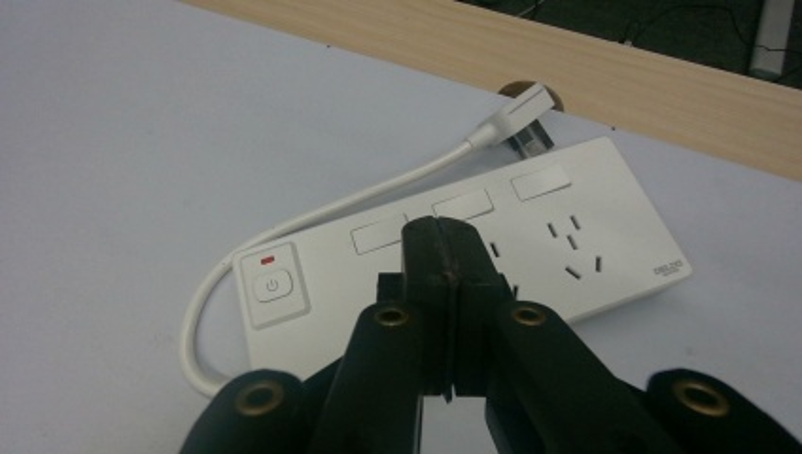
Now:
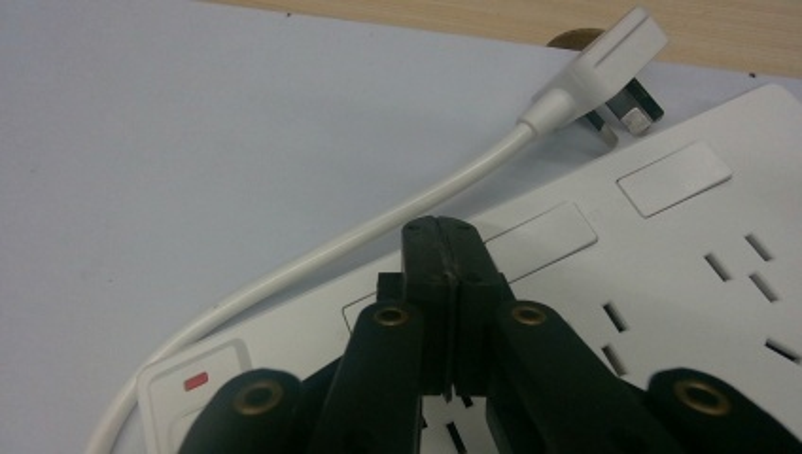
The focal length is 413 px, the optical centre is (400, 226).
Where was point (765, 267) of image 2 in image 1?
[575, 232]
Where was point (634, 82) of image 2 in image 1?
[536, 124]
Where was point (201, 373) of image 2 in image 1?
[270, 256]
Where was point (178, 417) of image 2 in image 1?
[257, 277]
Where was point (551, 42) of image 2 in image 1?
[501, 89]
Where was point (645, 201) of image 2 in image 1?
[523, 192]
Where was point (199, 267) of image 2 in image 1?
[260, 206]
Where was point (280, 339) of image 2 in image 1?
[315, 244]
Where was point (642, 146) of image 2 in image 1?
[529, 162]
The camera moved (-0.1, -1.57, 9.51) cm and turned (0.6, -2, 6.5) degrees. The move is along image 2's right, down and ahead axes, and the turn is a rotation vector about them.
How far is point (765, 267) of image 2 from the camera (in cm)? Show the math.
Same point in image 1: (575, 232)
Lens distortion: small
With the camera's turn undone = (575, 232) rotated by (-0.6, 2, -6.5) degrees = (592, 215)
Parallax in x = 592 - 765 = -173 px
Pixels from centre = 592 - 400 = 192 px
Depth = (focal length * move right - pixels from centre * move ahead) / parallax = (413 * (-0.1) - 192 * 9.51) / (-173) = (-41.3 - 1825.92) / (-173) = -1867.22 / (-173) = 10.8 cm
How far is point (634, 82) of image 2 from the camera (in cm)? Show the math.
Same point in image 1: (536, 124)
Lens distortion: small
With the camera's turn undone = (536, 124) rotated by (-0.6, 2, -6.5) degrees = (539, 112)
Parallax in x = 539 - 634 = -95 px
Pixels from centre = 539 - 400 = 139 px
Depth = (focal length * move right - pixels from centre * move ahead) / parallax = (413 * (-0.1) - 139 * 9.51) / (-95) = (-41.3 - 1321.89) / (-95) = -1363.19 / (-95) = 14.3 cm
